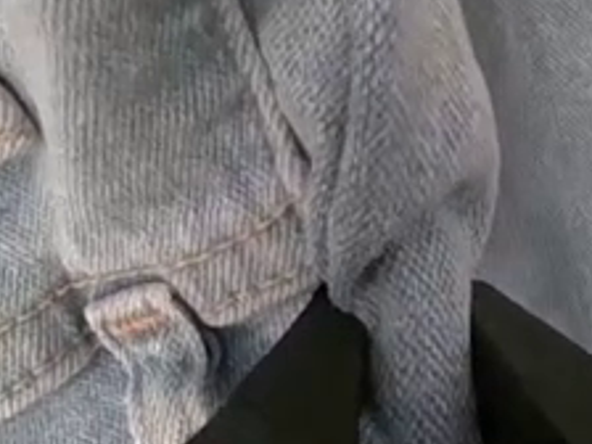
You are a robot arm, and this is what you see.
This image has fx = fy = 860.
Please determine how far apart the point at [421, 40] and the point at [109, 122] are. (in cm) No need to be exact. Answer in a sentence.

The 3D distance between the point at [421, 40] and the point at [109, 122] comes to 5 centimeters.

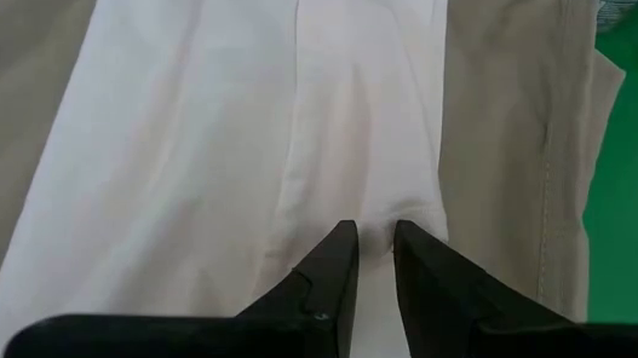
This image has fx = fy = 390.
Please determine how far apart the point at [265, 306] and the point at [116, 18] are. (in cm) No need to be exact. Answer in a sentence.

The 3D distance between the point at [265, 306] and the point at [116, 18] comes to 12 centimeters.

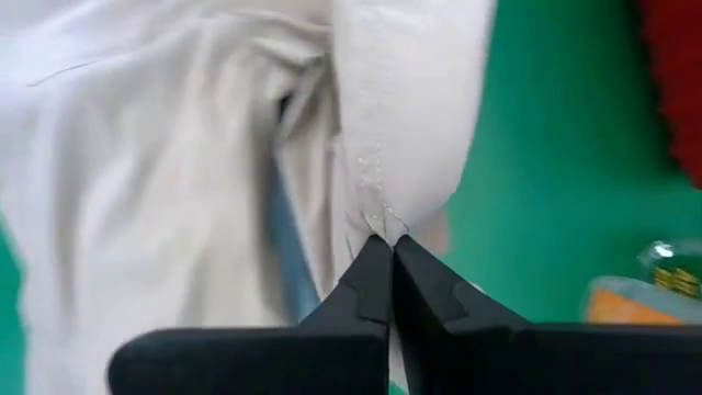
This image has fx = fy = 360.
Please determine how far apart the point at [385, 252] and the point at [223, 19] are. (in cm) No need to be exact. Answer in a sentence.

The 3D distance between the point at [385, 252] and the point at [223, 19] comes to 25 centimeters.

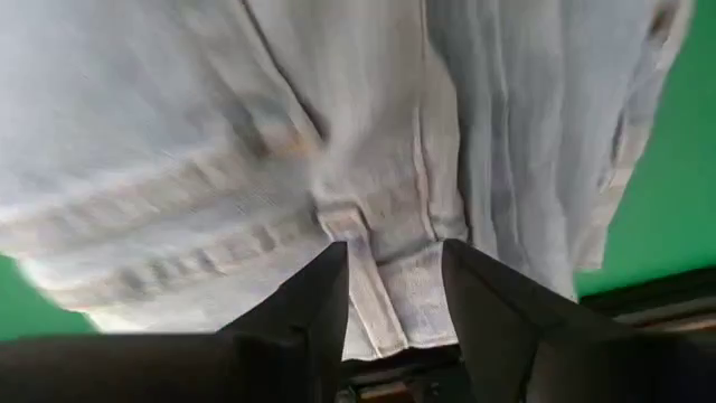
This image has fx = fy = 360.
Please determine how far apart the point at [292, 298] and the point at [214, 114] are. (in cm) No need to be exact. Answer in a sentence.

The 3D distance between the point at [292, 298] and the point at [214, 114] comes to 7 centimeters.

